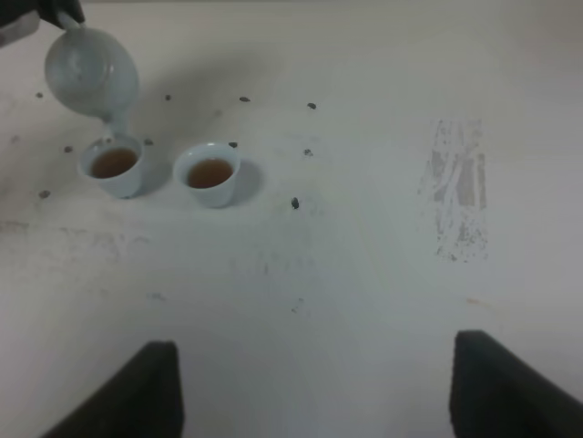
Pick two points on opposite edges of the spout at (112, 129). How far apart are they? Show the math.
Real span ≈ 2.1 cm
Edge pixels: (104, 129), (127, 129)
Span in pixels = 127 - 104 = 23 px
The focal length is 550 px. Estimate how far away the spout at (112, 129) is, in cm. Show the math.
Distance = focal length × real span / span in pixels = 550 × 2.1 / 23 = 50.2 cm
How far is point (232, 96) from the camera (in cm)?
59.1
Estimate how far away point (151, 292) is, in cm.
44.1
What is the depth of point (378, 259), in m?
0.443
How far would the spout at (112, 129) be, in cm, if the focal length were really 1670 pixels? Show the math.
Distance = focal length × real span / span in pixels = 1670 × 2.1 / 23 = 152.5 cm
